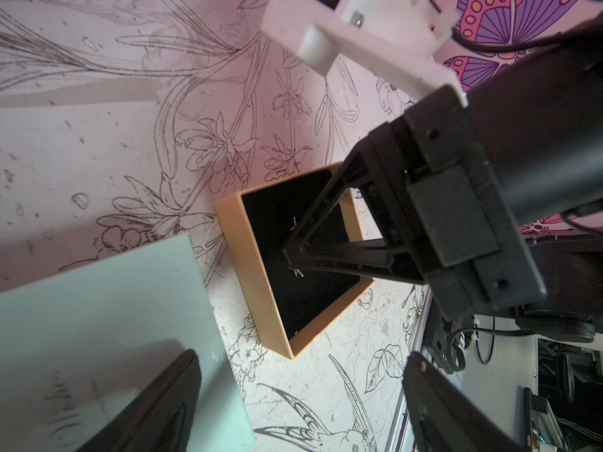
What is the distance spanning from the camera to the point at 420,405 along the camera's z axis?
8.5 centimetres

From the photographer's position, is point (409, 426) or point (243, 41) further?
point (409, 426)

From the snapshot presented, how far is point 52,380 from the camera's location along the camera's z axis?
0.076m

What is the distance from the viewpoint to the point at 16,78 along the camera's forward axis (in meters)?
0.102

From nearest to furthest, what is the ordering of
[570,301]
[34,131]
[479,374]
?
[34,131], [570,301], [479,374]

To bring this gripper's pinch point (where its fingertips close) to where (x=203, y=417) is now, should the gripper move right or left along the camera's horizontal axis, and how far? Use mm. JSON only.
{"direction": "left", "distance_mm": 39}

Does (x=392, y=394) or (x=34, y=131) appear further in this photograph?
(x=392, y=394)

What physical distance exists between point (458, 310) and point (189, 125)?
0.504 feet

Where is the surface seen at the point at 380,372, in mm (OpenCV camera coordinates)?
(74, 128, 237)

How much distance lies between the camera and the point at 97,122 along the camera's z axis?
0.117 meters

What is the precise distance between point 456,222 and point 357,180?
0.047 metres

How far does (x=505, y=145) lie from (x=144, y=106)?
16.0 centimetres

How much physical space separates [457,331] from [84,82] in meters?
0.392

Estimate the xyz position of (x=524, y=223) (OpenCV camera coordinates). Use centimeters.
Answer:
(8.2, -0.1, 9.3)

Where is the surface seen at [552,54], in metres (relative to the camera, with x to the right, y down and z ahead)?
(0.086, -0.055, 0.085)

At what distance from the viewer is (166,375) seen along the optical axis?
3.17 inches

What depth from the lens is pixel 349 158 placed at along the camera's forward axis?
110 millimetres

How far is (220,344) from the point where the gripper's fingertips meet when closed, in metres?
0.038

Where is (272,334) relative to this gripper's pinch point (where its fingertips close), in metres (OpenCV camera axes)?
(-0.018, 0.010, 0.052)

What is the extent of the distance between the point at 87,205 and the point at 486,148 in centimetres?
16.2

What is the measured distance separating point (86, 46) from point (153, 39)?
32 millimetres

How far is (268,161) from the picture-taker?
0.582ft

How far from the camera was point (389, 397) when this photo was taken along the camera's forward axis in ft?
0.792

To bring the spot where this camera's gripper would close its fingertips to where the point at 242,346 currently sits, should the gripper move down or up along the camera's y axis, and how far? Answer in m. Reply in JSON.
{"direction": "down", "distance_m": 0.018}

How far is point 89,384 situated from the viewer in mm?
81

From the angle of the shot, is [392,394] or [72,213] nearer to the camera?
[72,213]

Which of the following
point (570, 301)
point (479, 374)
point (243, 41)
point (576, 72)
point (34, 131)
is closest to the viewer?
point (576, 72)
